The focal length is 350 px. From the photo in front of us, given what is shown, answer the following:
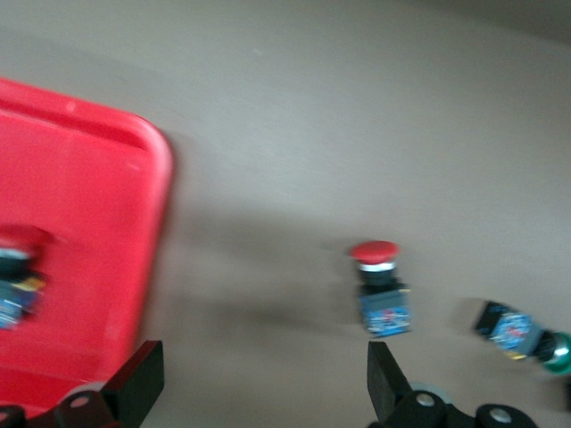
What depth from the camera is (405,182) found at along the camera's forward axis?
31.1cm

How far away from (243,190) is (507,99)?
0.250 m

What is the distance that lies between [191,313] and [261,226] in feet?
0.332

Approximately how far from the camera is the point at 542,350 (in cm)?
31.0

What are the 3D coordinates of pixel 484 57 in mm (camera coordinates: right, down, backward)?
(173, -142, -303)

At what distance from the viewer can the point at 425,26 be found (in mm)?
298

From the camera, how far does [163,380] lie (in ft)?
0.488

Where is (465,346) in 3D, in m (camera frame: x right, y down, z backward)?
(0.170, 0.123, -0.329)

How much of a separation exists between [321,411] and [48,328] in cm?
26.0

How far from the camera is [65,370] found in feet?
1.011

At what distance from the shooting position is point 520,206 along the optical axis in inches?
12.53

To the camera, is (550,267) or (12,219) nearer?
(12,219)

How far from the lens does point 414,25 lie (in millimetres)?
297

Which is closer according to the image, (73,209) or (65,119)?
(65,119)

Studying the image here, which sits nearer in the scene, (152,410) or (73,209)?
(73,209)

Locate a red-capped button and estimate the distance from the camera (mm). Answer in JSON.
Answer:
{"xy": [16, 277], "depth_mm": 274}

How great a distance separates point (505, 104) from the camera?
308 mm

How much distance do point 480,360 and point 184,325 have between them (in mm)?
283
